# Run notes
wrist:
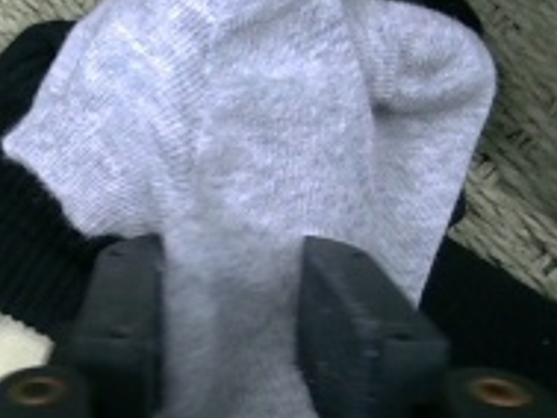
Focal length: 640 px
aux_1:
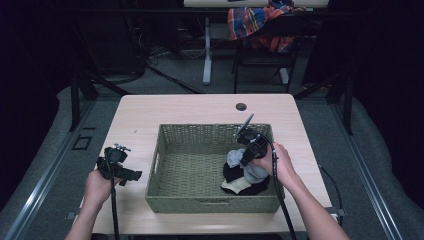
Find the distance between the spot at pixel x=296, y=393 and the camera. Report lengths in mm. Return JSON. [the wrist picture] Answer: {"result_mm": 100}
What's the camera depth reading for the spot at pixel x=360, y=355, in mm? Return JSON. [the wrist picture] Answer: {"result_mm": 78}
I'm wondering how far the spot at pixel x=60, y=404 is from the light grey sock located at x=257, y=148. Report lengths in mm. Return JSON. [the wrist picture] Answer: {"result_mm": 48}
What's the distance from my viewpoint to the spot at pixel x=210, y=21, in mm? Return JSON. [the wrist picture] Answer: {"result_mm": 92}
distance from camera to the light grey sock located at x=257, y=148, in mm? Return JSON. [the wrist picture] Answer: {"result_mm": 96}
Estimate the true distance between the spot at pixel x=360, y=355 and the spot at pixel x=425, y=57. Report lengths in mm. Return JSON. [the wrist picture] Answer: {"result_mm": 49}
